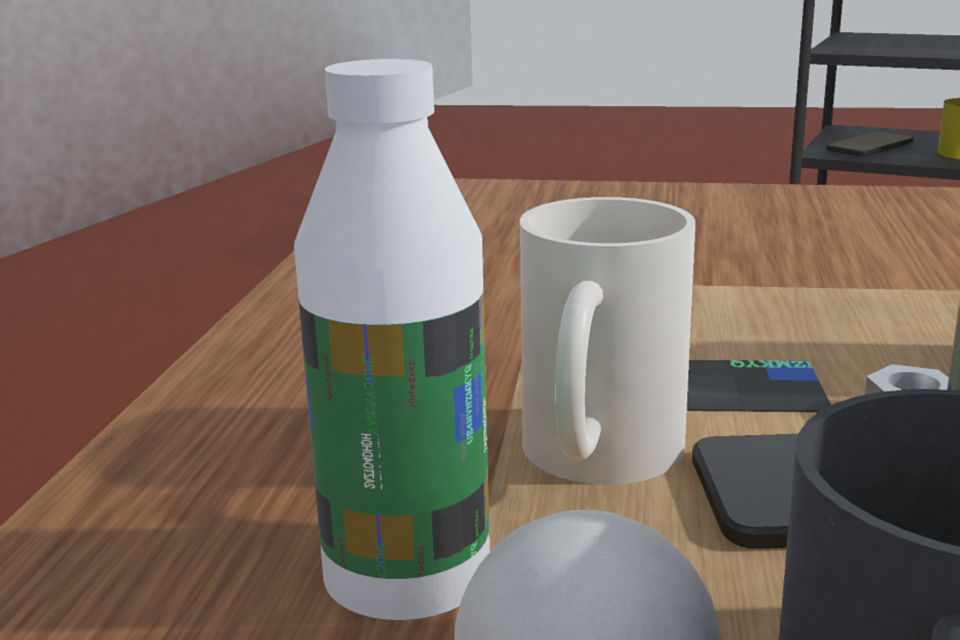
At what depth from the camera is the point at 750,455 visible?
1.389 feet

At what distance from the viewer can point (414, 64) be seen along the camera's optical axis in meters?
0.315

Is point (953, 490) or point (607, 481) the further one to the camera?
point (607, 481)

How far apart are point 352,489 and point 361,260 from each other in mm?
73

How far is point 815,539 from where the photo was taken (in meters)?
0.237

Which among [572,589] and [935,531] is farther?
[935,531]

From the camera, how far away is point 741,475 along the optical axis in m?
0.409

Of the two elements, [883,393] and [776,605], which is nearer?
[883,393]

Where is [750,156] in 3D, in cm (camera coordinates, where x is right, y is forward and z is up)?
(92.4, 380.6, 55.8)

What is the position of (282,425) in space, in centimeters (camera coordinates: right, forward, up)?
(-8.4, 47.6, -4.5)

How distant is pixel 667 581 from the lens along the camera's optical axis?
0.855 feet

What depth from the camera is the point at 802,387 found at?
49.6 centimetres

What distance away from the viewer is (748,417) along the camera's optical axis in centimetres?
47.2

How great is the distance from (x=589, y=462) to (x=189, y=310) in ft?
7.294

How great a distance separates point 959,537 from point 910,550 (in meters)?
0.083

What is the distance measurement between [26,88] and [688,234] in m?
2.889

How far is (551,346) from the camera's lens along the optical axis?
16.18 inches
